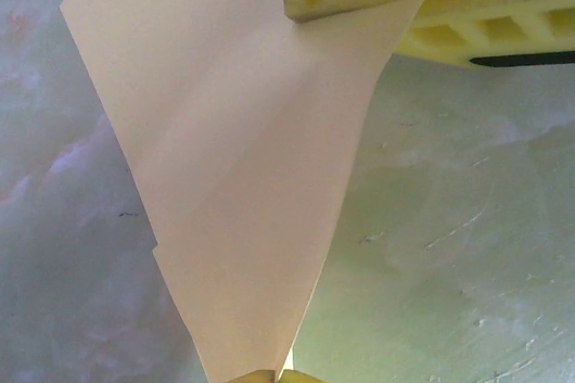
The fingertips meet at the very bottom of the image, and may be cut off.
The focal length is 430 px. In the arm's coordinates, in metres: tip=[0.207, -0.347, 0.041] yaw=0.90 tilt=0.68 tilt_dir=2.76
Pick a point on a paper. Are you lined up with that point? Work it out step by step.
Paper: pixel (234, 104)
Where the gripper would land if it went straight down: (293, 353)
Gap right in the picture ≈ -0.018 m
Gap up in the picture ≈ 0.073 m
Picture right, in the arm's axes = (cos(yaw), sin(yaw)) = (cos(0.90), sin(0.90)) = (0.622, 0.783)
Picture up, in the arm's axes = (-sin(yaw), cos(yaw)) = (-0.783, 0.622)
Move = gap right × picture right + gap up × picture up = -0.018 × (0.622, 0.783) + 0.073 × (-0.783, 0.622) = (-0.068, 0.031) m
Goal = tip + move = (0.207, -0.347) + (-0.068, 0.031) = (0.139, -0.316) m
Distance to move = √((-0.068)² + 0.031²) = 0.075 m
Lined up (within 0.02 m)? 0.075 ≥ 0.02, so no
